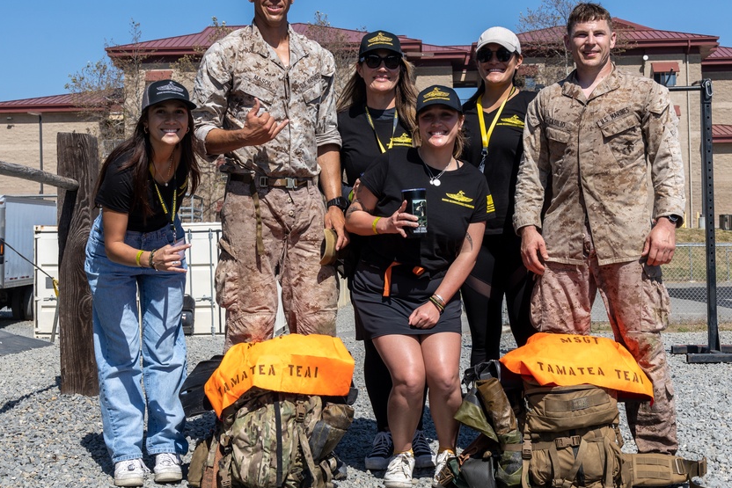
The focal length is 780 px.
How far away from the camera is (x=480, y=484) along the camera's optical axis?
395cm

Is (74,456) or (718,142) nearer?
(74,456)

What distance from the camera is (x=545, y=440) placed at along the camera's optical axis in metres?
3.90

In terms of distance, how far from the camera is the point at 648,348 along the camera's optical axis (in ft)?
13.6

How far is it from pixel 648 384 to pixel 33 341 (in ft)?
31.7

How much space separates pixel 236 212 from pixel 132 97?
3022 centimetres

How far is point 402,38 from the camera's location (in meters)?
37.2

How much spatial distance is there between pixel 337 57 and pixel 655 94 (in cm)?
2805

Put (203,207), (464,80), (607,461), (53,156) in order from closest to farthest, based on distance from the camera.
1. (607,461)
2. (203,207)
3. (464,80)
4. (53,156)

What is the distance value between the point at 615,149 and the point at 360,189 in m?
1.40

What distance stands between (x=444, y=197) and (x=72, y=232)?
3.38 m

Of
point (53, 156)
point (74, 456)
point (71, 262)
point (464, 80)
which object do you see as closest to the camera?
point (74, 456)

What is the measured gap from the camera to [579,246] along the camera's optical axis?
13.6 feet

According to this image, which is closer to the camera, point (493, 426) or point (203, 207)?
point (493, 426)

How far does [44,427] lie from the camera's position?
529cm

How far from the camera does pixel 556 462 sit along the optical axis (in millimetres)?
3818

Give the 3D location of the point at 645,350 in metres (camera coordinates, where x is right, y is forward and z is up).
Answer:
(1.48, 4.14, -0.56)

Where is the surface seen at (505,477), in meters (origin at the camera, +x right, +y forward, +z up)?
(0.69, 3.88, -1.16)

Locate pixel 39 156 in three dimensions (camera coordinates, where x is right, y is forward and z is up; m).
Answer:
(-19.46, 46.02, 5.19)

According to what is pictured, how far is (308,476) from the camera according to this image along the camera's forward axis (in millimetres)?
3901

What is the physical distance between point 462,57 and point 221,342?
27878 mm

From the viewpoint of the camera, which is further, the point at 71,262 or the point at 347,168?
the point at 71,262

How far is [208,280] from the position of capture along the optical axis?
14.4 meters
